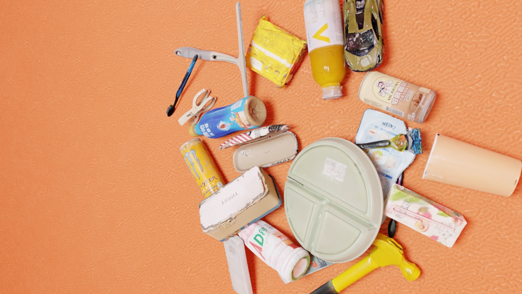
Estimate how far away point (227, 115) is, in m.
0.779
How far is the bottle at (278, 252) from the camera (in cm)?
77.1
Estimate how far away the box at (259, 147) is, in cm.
77.4
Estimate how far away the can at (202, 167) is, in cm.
85.7
